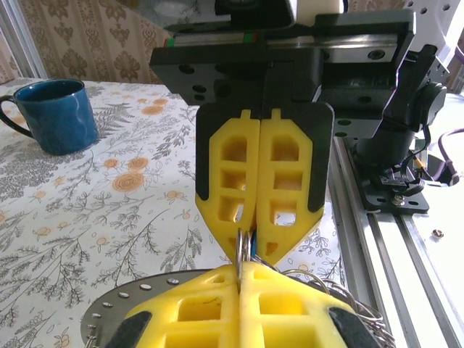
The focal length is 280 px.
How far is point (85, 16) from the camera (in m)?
0.63
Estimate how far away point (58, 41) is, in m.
0.68
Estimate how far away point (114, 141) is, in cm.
44.3
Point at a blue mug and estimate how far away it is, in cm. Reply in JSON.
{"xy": [54, 116], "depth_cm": 37.1}
